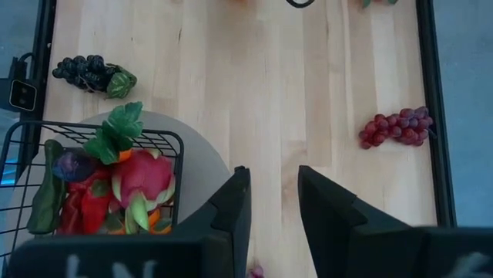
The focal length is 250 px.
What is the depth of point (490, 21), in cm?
143.5
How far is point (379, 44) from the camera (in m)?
0.495
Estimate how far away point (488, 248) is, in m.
0.034
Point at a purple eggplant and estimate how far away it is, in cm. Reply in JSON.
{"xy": [74, 166], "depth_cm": 26.8}
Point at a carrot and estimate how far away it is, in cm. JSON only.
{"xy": [124, 155], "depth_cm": 31.7}
